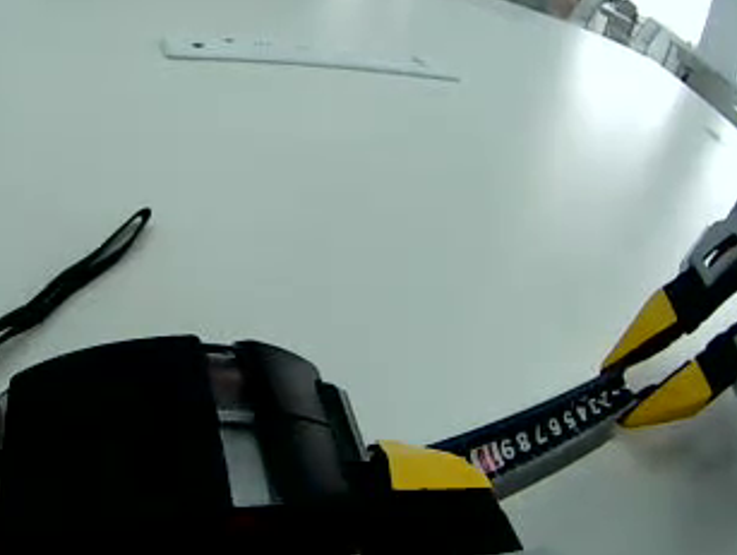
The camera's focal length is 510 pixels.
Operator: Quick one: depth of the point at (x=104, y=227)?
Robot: Approximately 20.5 centimeters.
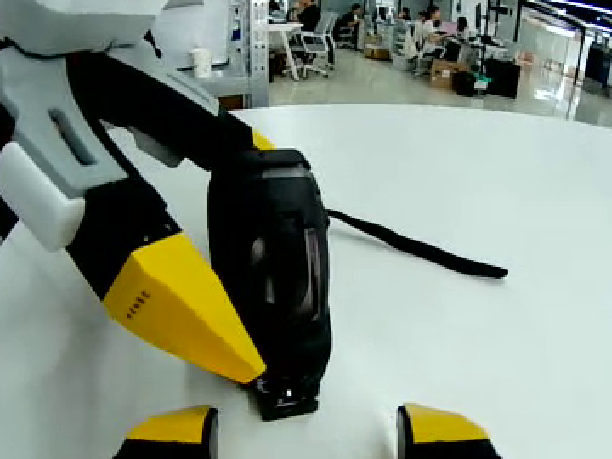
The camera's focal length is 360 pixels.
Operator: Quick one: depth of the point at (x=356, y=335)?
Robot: Approximately 17.4 centimeters.
